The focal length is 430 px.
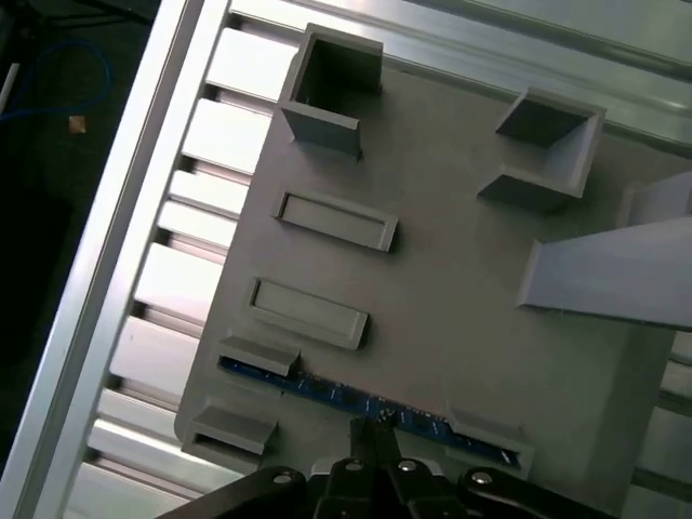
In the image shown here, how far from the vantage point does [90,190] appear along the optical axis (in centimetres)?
106.7

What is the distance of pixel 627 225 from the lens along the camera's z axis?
201 millimetres

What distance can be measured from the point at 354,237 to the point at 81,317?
0.15m

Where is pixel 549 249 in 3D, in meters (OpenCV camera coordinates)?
(0.091, -0.007, 0.190)

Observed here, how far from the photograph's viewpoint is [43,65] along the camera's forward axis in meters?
1.08

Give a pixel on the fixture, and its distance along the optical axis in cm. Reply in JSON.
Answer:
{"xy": [454, 291], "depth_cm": 20.6}

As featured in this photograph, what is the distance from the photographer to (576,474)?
0.20 metres

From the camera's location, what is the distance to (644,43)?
0.698 feet

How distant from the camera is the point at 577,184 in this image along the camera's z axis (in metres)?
0.17

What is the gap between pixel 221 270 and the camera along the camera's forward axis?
219 millimetres

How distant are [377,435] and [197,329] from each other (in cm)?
11.7

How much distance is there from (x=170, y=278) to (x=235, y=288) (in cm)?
3.7

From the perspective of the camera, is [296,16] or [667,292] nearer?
[667,292]

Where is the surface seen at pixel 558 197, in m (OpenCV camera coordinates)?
(0.087, -0.028, 0.174)

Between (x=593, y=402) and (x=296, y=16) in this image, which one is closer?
(x=593, y=402)

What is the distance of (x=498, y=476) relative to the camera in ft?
0.37

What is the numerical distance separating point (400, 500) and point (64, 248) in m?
1.20
